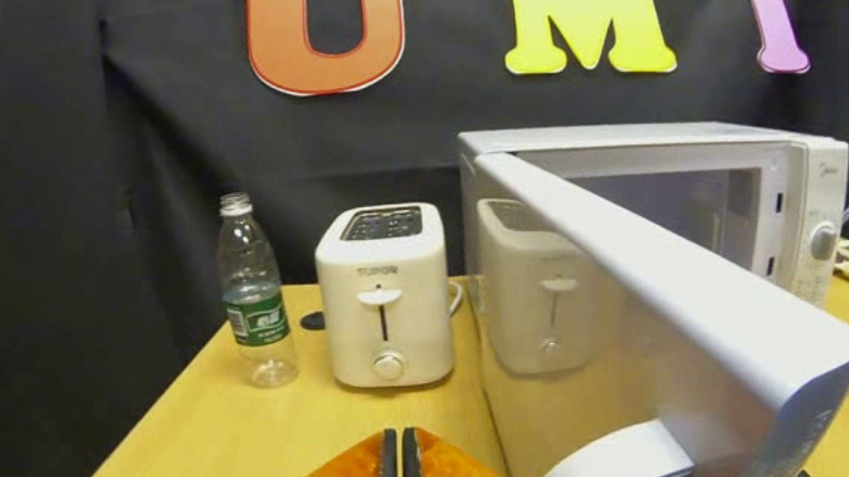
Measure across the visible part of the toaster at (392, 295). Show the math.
True size ≈ 11.2 cm
Endpoints: (325, 305), (449, 287)
Size in the image = √((449 − 325)² + (305 − 287)²) = 125 px
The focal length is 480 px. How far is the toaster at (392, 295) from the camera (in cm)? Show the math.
Distance = focal length × true size / size in the image = 480 × 11.2 / 125 = 43.0 cm
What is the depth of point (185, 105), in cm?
70.5
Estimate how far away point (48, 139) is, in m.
0.559
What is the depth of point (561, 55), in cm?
77.2
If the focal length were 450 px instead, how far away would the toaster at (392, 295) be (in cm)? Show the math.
Distance = focal length × true size / size in the image = 450 × 11.2 / 125 = 40.3 cm
